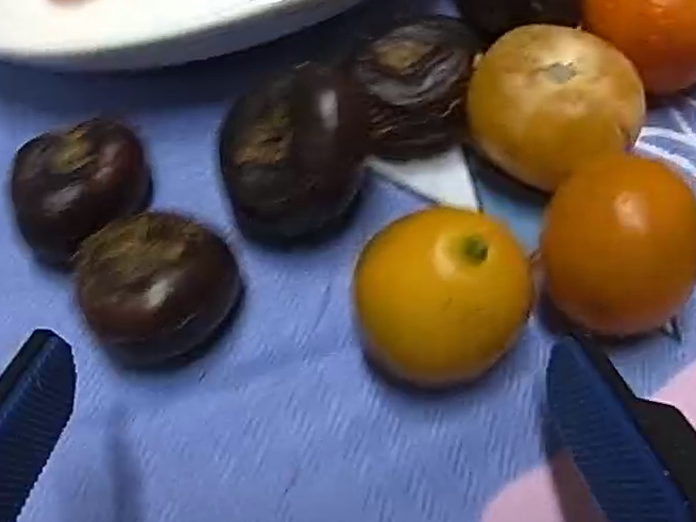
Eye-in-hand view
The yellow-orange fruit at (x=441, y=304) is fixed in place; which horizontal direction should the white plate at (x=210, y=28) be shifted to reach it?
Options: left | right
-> right
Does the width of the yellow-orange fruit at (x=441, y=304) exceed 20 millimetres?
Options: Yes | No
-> Yes
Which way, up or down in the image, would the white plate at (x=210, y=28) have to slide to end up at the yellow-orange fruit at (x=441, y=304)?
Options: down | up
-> down
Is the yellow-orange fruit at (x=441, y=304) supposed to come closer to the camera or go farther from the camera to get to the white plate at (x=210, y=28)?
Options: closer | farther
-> farther
